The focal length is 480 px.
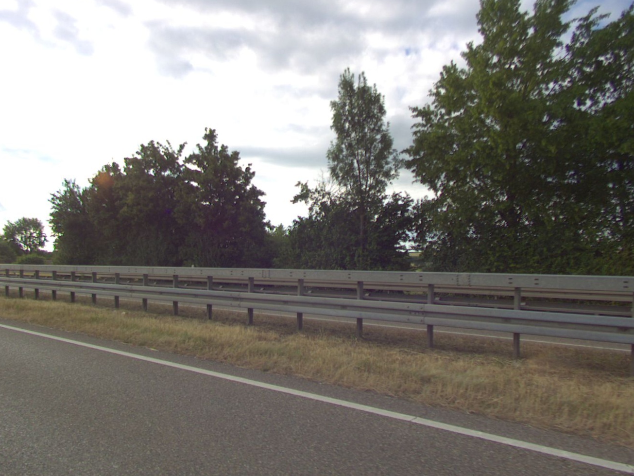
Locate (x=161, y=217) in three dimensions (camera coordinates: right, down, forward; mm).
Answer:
(-10352, -1347, 31245)

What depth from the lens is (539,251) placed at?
1847cm

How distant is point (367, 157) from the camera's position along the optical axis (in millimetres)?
21361

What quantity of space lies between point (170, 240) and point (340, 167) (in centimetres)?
1425

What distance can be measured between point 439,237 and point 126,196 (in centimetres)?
2154

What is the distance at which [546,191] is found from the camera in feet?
60.6

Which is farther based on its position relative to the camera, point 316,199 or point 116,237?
point 116,237

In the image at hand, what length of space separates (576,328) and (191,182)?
98.4 ft

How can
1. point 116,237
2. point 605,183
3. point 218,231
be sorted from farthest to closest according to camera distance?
point 116,237
point 218,231
point 605,183

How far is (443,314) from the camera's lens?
25.1ft

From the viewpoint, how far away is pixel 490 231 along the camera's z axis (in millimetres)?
19425

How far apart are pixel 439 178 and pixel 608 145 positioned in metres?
5.96

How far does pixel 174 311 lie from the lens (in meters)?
12.6

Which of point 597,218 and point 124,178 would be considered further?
point 124,178

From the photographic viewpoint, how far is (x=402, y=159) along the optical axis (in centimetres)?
2191

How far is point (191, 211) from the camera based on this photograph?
96.8 feet

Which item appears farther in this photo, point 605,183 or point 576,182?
point 576,182

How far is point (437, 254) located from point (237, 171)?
12.3 meters

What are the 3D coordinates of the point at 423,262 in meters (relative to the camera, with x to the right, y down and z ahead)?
(4.65, 1.06, 22.08)

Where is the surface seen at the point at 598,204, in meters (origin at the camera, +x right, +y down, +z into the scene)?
(9.52, -1.08, 17.76)

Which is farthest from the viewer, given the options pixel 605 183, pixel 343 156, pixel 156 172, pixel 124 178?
pixel 124 178

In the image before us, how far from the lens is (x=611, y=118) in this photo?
48.9ft

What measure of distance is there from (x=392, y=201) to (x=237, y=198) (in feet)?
38.6
